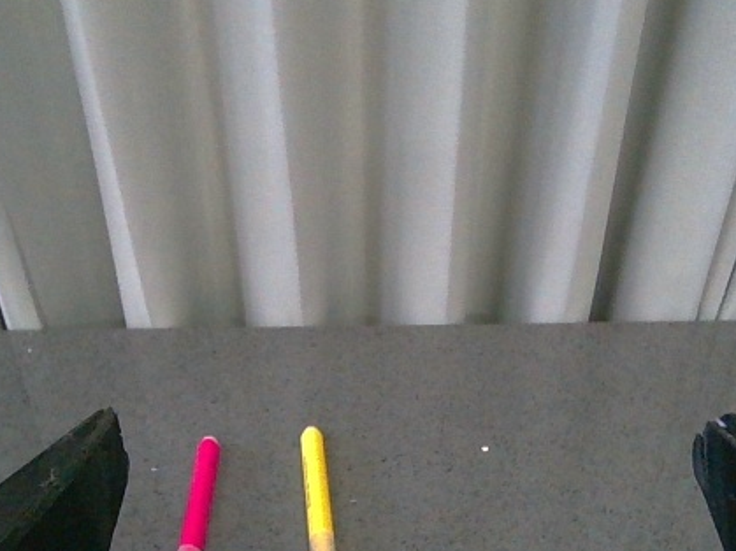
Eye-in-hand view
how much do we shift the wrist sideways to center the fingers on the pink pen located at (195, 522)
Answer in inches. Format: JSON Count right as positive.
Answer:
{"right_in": -4.0}
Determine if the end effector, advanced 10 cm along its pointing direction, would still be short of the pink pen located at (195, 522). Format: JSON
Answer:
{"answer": true}
